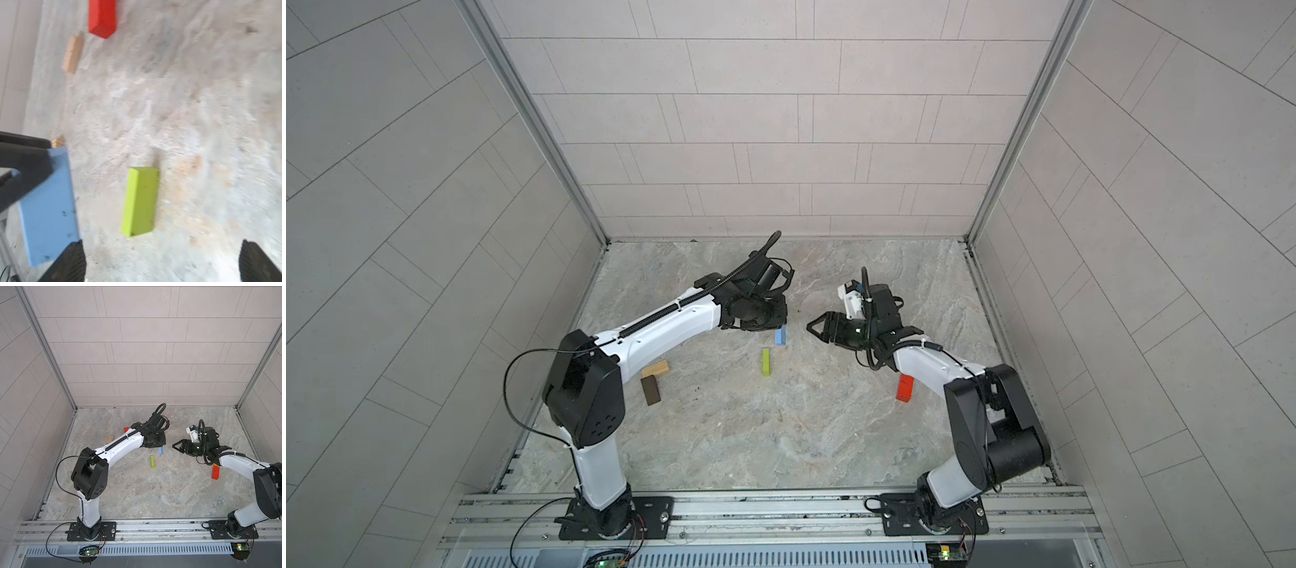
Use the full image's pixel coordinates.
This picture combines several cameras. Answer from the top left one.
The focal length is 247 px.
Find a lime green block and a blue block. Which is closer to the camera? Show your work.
Lime green block: at (141, 202), depth ≈ 24.1 cm
Blue block: at (48, 209), depth ≈ 14.2 cm
Comparison: 14.2 < 24.1
Closer to the camera: blue block
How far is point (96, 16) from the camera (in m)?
0.34
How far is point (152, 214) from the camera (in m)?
0.25
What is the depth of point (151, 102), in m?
0.28
